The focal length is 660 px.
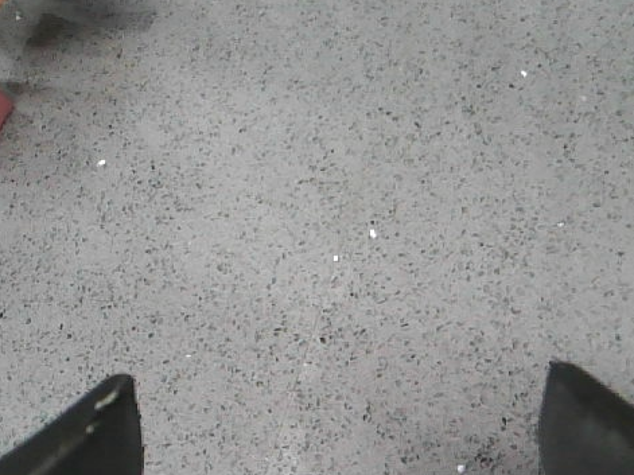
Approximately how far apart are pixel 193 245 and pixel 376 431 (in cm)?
13.1

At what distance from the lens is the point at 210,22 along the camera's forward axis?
404mm

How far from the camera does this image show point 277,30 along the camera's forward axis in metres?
0.386

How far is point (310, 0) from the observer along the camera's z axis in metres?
0.390

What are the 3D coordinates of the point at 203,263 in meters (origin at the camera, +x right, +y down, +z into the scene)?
(-0.056, 0.013, 0.328)

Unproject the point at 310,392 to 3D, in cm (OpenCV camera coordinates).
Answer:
(-0.3, 6.6, 28.5)

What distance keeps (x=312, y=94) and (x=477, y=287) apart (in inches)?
5.58

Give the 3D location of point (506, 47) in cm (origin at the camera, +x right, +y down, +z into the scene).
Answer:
(9.7, -9.7, 33.7)

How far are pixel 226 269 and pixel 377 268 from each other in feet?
0.245

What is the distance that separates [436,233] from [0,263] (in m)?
0.232

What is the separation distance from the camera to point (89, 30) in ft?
1.404

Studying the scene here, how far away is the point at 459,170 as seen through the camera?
1.027 feet

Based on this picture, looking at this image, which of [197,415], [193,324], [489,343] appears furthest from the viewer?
[193,324]

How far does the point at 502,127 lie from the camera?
1.041 ft

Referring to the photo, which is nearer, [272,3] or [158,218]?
[158,218]

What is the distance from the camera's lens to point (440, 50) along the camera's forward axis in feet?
1.143

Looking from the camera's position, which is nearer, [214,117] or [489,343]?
[489,343]

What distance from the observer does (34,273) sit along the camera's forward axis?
35.3 cm

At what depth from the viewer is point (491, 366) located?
0.882 feet

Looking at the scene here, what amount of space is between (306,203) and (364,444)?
0.119 metres

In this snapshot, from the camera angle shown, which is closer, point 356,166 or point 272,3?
point 356,166

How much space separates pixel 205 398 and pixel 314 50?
198 millimetres

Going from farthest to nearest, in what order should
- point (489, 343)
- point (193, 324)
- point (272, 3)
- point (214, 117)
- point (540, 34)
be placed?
point (272, 3), point (214, 117), point (540, 34), point (193, 324), point (489, 343)
